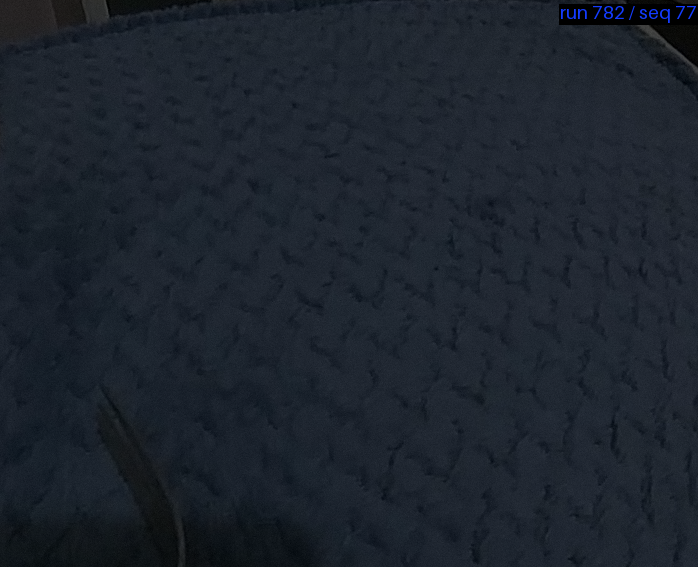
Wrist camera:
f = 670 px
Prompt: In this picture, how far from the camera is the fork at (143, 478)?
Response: 0.13 metres

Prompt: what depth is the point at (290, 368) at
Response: 0.16 metres

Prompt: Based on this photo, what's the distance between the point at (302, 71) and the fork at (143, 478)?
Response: 0.21 metres

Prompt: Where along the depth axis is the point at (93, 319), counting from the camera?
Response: 0.17 metres

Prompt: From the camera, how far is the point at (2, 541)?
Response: 0.12 metres

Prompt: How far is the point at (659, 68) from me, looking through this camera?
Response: 0.35 metres

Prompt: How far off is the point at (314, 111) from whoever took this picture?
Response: 0.26 metres

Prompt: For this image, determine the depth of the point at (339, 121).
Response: 0.26 metres

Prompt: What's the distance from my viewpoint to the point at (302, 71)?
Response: 0.29 metres

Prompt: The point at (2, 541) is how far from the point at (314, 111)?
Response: 0.20 metres

